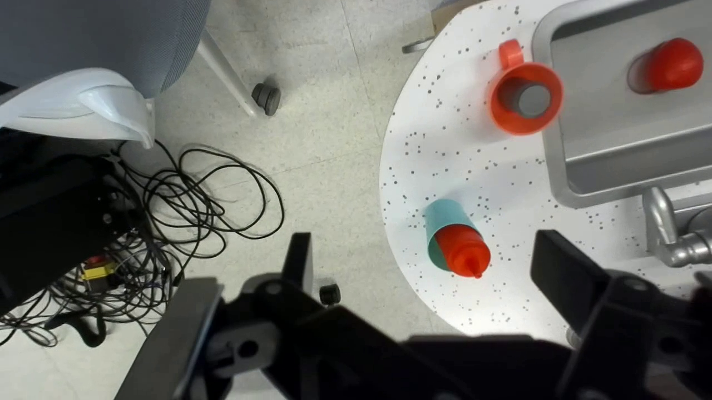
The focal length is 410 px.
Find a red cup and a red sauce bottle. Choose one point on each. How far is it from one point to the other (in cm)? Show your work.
Red cup: at (523, 126), depth ~ 33.1 cm
Red sauce bottle: at (464, 249), depth ~ 31.7 cm
Difference across the image ~ 11.1 cm
Depth difference = 33.1 - 31.7 = 1.4 cm
Straight-line distance = sqrt(difference across the image**2 + depth difference**2) = sqrt(11.1**2 + 1.4**2) = 11.2 cm
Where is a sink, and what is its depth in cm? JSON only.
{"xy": [558, 166], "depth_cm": 37.6}
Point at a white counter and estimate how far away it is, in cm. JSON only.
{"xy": [423, 159], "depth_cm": 38.7}
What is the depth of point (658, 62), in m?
0.38
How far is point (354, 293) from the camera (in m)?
1.14
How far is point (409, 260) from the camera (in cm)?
42.9
